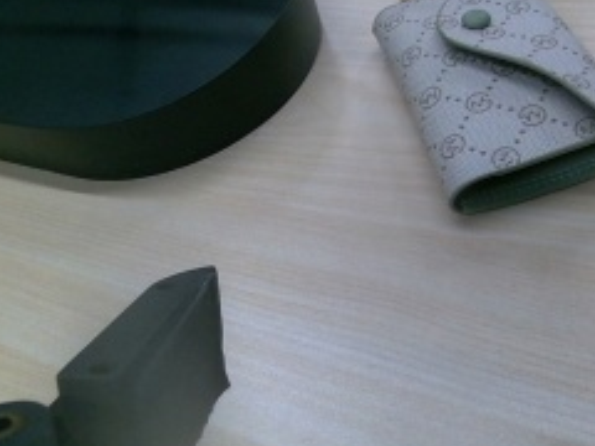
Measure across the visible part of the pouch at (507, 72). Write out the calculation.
Real size: about 5.9 cm
Opposite edges: (413, 115), (575, 42)
Size in pixels = sqrt((575 - 413)^2 + (115 - 42)^2) = 178 px
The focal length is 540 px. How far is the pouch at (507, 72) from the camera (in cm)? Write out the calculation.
Distance from the camera = focal length * real size / size in pixels = 540 * 5.9 / 178 = 17.9 cm
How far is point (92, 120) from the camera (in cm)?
24.4
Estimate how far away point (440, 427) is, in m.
0.145
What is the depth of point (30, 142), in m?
0.214
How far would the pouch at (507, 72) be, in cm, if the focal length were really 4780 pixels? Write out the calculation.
Distance from the camera = focal length * real size / size in pixels = 4780 * 5.9 / 178 = 158.4 cm
